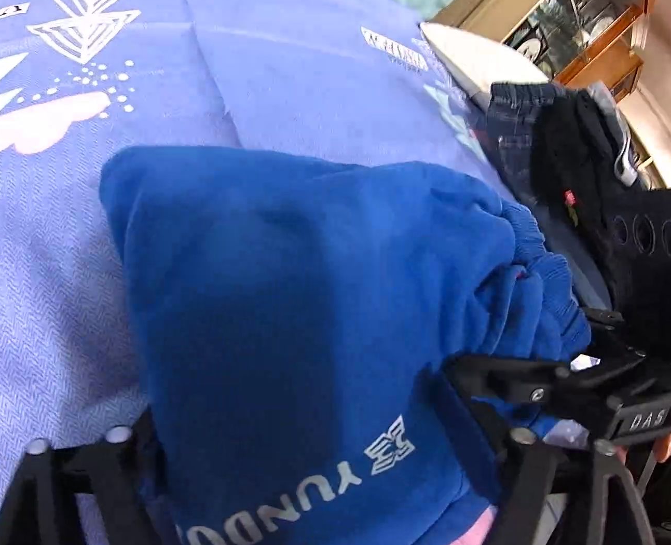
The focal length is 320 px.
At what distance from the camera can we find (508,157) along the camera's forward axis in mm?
463

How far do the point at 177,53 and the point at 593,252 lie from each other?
589 millimetres

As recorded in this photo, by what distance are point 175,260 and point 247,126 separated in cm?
14.3

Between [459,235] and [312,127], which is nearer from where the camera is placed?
[459,235]

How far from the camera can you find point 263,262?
0.314ft

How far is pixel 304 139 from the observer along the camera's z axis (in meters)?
0.219

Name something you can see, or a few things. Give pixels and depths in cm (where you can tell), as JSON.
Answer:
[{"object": "lilac printed bedsheet", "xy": [62, 266], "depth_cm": 10.3}, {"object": "wooden cabinet", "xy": [581, 23]}, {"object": "blue pants", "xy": [300, 318], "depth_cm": 9.5}, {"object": "white pillow", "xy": [477, 59], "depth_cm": 51.6}]

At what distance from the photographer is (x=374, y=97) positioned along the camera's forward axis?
0.315 metres

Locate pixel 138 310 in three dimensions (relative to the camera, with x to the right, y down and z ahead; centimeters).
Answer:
(-6.1, 1.1, 8.5)

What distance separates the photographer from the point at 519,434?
0.069 m

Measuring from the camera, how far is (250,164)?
113 millimetres

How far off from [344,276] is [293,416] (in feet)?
0.154

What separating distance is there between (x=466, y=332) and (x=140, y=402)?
0.448 ft

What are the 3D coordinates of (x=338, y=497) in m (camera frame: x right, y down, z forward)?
(0.002, 0.069, 0.081)

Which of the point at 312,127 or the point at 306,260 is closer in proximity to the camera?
the point at 306,260

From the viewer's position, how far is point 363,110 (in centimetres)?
28.7

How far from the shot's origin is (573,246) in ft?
1.311

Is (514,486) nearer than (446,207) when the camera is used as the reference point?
Yes
